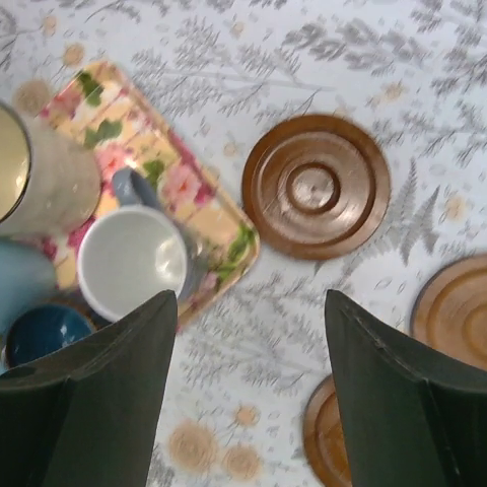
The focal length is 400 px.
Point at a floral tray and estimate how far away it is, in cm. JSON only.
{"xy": [98, 111], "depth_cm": 33.3}
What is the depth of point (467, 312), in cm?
27.8
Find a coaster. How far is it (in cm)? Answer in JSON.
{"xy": [316, 178], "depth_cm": 29.9}
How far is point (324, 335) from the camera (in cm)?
30.4
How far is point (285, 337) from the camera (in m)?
0.309
